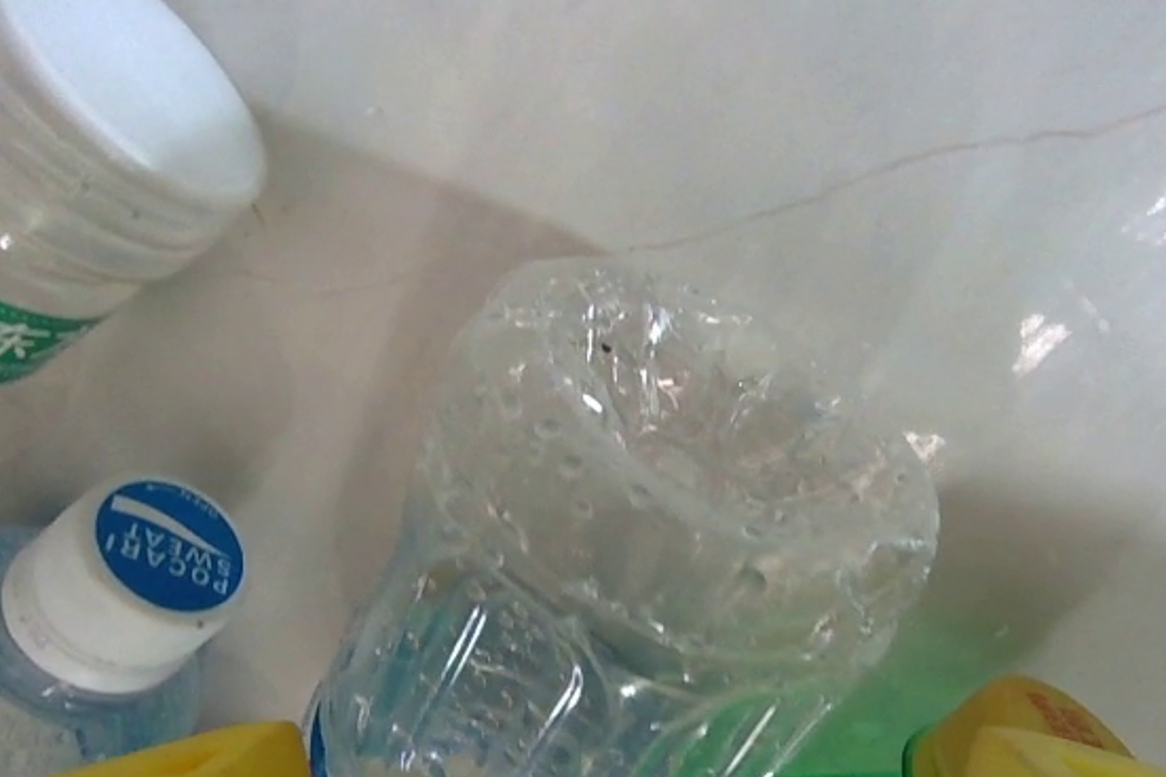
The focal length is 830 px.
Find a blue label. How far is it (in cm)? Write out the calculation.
Pixel: (170, 543)
Opposite edges: (114, 489), (224, 600)
Span in pixels = √((224 − 114)² + (600 − 489)²) = 156 px
Physical span ≈ 2.4 cm
Distance = focal length × physical span / span in pixels = 830 × 2.4 / 156 = 12.8 cm
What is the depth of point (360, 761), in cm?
10.9
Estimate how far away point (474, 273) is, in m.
0.128
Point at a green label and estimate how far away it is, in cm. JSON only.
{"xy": [5, 343], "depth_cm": 11.0}
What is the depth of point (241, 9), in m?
0.116
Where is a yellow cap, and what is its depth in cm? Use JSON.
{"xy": [1014, 702], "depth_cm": 11.7}
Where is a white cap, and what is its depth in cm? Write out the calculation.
Pixel: (117, 594)
Opposite edges: (59, 515), (192, 654)
Span in pixels = √((192 − 59)² + (654 − 515)²) = 192 px
Physical span ≈ 2.9 cm
Distance = focal length × physical span / span in pixels = 830 × 2.9 / 192 = 12.5 cm
